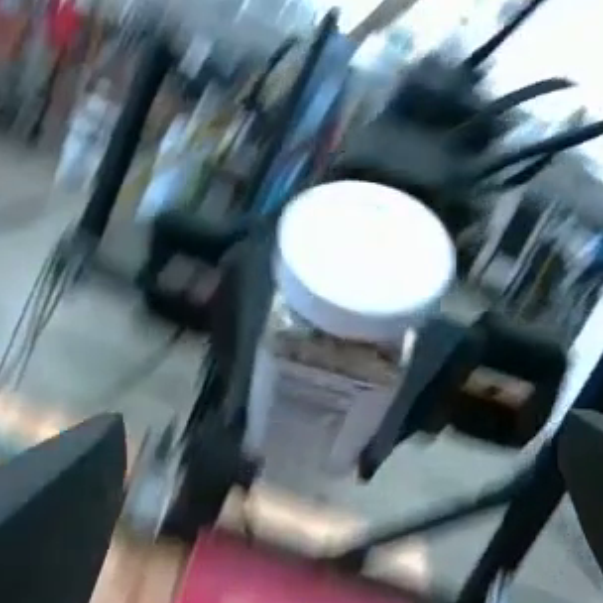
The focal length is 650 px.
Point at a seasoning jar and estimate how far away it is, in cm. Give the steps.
Location: (363, 260)
Edges: (267, 324), (410, 348)
Apparent size = √((410 − 267)² + (348 − 324)²) = 145 px
Real size ≈ 3.9 cm
Distance = focal length × real size ÷ apparent size = 650 × 3.9 ÷ 145 = 17.5 cm
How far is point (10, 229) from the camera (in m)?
4.111
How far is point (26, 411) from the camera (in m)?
0.869
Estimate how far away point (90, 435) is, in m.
0.095
